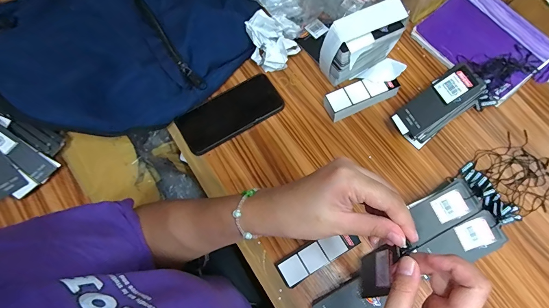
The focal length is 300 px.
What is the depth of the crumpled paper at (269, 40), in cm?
50.8
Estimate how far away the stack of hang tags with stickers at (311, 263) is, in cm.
43.2
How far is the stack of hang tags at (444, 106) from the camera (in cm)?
46.7
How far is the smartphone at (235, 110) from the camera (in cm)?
49.8
